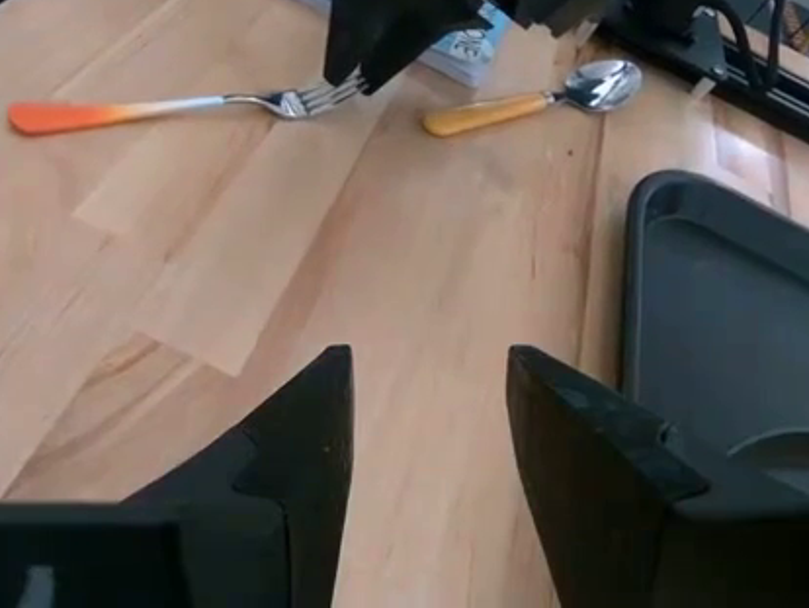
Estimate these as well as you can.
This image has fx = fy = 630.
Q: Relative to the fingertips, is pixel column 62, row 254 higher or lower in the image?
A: higher
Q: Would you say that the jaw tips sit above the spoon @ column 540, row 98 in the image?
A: no
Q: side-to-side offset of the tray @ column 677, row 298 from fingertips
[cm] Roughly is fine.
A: 16 centimetres to the right
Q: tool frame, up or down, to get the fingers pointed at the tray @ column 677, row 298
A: down
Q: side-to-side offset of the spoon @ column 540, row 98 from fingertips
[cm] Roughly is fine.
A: 9 centimetres to the right
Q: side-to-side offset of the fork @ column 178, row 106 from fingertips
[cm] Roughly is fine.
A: 11 centimetres to the left
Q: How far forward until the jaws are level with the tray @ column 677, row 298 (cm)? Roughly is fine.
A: 23 centimetres
